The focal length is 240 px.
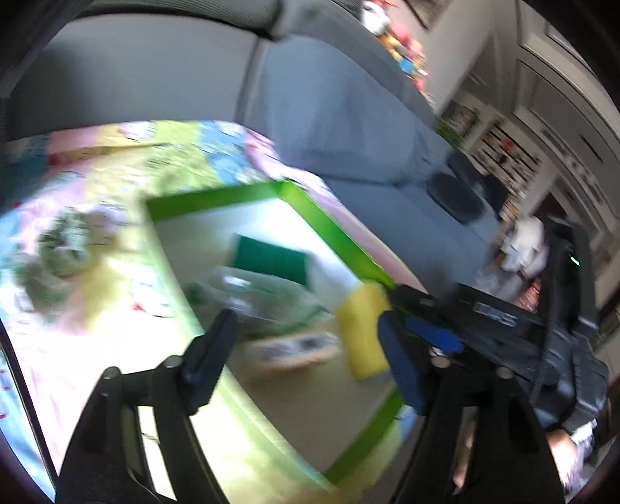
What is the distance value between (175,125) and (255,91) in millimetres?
229

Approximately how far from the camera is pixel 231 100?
47.4cm

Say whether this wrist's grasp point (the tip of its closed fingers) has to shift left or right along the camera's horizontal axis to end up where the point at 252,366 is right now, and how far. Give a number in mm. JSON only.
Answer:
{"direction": "left", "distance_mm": 39}

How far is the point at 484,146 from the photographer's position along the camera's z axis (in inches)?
129.63

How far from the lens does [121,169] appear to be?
11.21 inches

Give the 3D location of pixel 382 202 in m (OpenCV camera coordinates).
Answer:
(0.209, -0.145, 0.658)

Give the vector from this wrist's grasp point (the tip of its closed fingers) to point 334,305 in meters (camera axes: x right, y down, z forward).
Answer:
(0.029, 0.029, 0.151)

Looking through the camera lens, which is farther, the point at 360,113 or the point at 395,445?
the point at 360,113

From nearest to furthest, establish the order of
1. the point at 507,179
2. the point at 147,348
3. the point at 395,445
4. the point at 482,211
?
the point at 147,348
the point at 395,445
the point at 482,211
the point at 507,179

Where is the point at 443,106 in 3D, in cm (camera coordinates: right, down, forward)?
(113.8, -125.2, 151.2)

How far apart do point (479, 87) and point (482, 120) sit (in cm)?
68.2

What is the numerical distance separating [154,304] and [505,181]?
5.071 meters

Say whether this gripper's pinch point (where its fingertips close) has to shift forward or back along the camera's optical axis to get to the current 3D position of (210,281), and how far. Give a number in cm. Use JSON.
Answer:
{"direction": "forward", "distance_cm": 3.1}

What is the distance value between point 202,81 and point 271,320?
1.760 ft

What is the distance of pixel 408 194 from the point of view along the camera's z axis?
91.1 centimetres

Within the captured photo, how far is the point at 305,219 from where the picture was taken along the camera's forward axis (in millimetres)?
305

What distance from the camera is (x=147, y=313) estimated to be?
175 mm

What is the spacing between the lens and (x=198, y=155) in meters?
0.401

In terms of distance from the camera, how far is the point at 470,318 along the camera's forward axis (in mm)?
90

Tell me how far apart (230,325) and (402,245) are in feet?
1.614

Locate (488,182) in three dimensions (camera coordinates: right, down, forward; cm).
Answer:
(216.1, -85.8, 220.6)

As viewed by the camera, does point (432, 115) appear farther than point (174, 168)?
Yes

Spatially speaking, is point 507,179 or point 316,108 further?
point 507,179

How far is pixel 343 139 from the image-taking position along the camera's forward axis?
52.0 centimetres

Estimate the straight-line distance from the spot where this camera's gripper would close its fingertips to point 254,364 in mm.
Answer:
56

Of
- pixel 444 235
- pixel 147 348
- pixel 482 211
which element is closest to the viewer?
pixel 147 348

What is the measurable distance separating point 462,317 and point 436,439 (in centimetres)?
6.5
